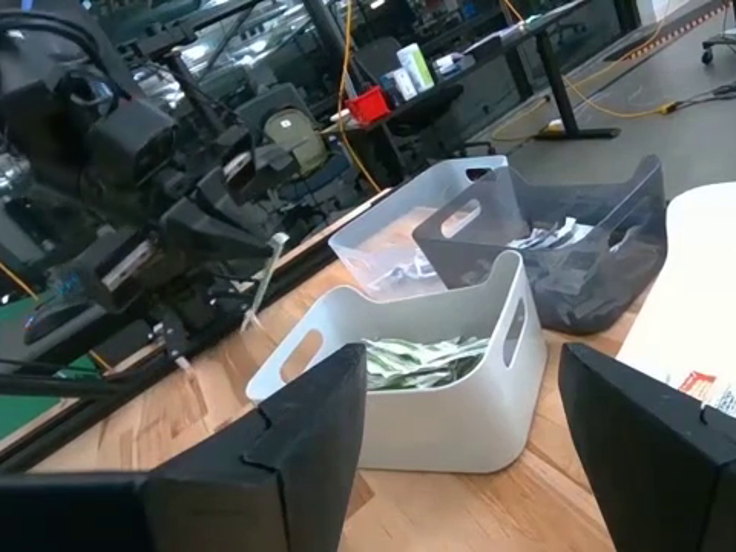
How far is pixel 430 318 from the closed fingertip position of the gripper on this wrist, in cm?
32.0

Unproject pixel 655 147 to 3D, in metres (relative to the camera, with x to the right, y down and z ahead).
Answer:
(1.615, -0.722, 2.603)

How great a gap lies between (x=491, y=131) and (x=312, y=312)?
4.465 metres

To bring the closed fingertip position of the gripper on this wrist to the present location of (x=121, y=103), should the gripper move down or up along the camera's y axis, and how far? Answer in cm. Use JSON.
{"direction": "up", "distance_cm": 14.6}

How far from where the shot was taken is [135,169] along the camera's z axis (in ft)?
1.229

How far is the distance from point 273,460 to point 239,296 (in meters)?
0.712

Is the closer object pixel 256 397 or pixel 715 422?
pixel 715 422

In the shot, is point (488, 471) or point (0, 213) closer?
point (488, 471)

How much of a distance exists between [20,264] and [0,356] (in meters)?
2.644

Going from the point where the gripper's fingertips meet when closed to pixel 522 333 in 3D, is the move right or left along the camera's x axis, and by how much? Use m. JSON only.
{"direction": "right", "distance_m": 0.081}

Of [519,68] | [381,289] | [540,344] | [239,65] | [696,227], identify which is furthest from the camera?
[519,68]

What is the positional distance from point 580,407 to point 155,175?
382 mm

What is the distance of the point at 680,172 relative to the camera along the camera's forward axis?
225.6cm

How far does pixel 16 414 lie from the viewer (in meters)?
2.701

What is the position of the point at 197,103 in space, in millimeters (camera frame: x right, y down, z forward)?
(-522, -533, 1589)

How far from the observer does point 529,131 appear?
4023mm

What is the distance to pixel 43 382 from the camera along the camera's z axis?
0.665 m

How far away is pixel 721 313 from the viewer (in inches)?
11.29

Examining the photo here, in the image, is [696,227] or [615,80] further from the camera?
[615,80]

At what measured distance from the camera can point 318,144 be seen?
3.340 metres

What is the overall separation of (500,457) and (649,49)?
4966 millimetres

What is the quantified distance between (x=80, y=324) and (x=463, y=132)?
398.6 centimetres

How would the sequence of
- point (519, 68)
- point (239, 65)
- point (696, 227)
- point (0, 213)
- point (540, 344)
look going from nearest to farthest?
point (696, 227), point (540, 344), point (0, 213), point (239, 65), point (519, 68)

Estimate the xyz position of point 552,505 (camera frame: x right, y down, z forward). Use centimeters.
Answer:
(10.2, 12.7, 26.2)

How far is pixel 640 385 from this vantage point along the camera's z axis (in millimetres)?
77

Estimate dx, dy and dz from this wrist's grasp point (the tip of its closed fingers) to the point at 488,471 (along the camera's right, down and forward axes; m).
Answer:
(0.053, 0.105, 0.197)

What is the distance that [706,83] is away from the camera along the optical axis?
3.007 m
